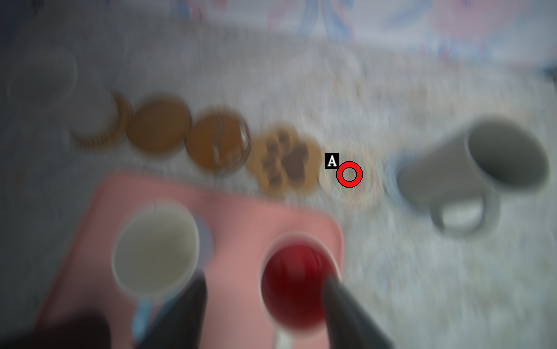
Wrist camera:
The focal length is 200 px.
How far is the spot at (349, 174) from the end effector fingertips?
about 27.1 cm
